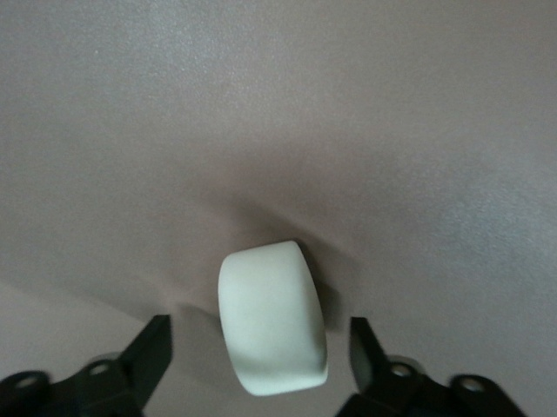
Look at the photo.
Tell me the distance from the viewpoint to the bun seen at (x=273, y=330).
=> 12.1 cm
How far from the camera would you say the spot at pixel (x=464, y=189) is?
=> 14.1 cm
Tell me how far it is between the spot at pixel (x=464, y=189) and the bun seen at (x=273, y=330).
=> 9.7 cm
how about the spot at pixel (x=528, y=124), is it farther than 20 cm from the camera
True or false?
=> false
